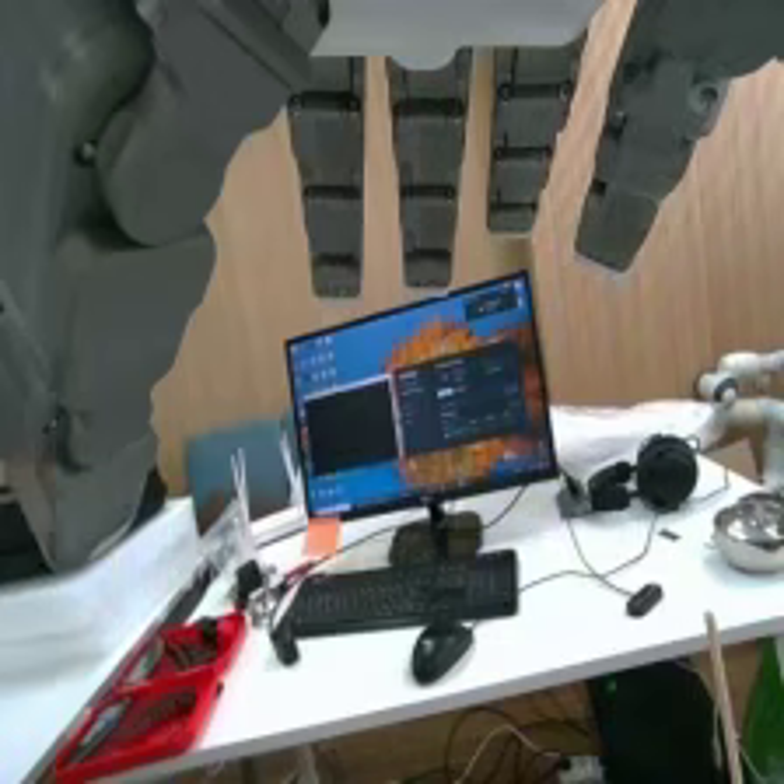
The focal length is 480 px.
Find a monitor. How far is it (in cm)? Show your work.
Location: (446, 397)
Edges: (294, 418), (542, 378)
Size in the image = √((542 - 294)² + (418 - 378)²) = 251 px
Real size ≈ 54.5 cm
Distance = focal length × real size / size in the image = 480 × 54.5 / 251 = 104.2 cm
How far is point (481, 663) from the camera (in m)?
0.694
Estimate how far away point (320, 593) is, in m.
0.964
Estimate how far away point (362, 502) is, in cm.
105.9
